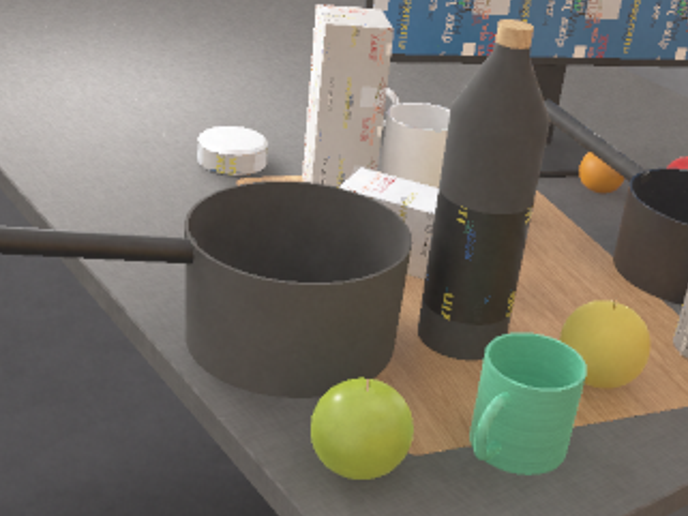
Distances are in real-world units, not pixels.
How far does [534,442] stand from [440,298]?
0.619 feet

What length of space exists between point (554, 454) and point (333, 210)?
0.335 metres

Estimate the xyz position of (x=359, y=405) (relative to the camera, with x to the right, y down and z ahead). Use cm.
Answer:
(1.1, 11.1, 77.1)

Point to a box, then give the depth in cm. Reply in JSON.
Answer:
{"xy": [346, 93], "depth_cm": 117.4}

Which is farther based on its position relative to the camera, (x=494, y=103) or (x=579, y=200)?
(x=579, y=200)

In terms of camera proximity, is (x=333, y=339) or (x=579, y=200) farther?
(x=579, y=200)

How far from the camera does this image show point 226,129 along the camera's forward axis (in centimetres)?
131.9

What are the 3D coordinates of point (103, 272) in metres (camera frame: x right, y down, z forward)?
(-0.237, 0.015, 1.048)

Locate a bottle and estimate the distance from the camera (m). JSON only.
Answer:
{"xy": [485, 200], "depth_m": 0.887}

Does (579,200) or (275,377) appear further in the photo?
(579,200)

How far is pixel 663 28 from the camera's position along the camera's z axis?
140.9 cm

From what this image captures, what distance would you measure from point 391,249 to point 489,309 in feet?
0.366

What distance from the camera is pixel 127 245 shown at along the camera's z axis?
853mm

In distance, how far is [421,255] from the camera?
1.085 m

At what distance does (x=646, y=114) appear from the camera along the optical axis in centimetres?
165.8

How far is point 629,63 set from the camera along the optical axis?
142.1 centimetres

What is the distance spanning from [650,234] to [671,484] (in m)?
0.345

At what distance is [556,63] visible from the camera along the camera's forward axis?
1.387 m

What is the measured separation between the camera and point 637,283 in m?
1.123
